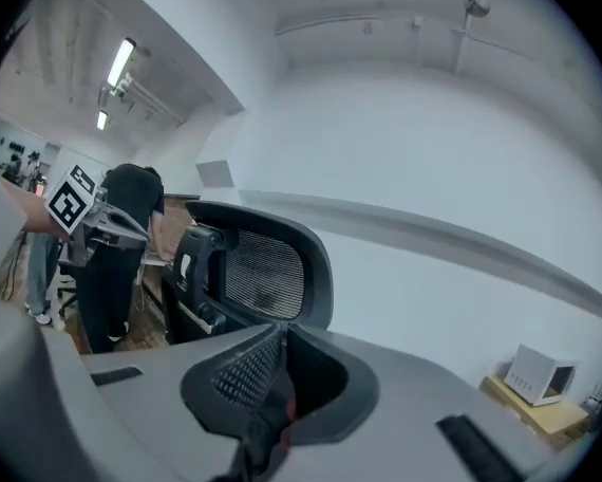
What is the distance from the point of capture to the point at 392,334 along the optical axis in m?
0.813

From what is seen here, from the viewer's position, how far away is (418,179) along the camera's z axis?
748 mm

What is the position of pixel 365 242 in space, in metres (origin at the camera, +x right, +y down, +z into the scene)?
(0.406, 0.008, 0.967)

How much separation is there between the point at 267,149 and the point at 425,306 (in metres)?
1.503

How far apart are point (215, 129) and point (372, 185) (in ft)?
4.514

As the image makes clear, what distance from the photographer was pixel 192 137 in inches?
70.64

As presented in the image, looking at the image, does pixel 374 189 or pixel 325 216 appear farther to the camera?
pixel 325 216

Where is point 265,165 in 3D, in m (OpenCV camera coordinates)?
(-0.253, -0.556, 1.093)

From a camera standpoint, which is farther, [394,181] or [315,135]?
[315,135]

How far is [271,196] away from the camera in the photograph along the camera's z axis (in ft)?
3.663

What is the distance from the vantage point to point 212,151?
108.2 cm

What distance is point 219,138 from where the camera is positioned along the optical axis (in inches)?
43.19

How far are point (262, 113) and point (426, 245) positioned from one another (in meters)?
1.604

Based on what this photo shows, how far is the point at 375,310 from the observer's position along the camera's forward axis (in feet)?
2.873

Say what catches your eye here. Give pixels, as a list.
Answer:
- headrest [258, 271]

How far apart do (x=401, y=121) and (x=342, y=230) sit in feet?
2.797

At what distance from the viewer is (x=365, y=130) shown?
89.5 cm
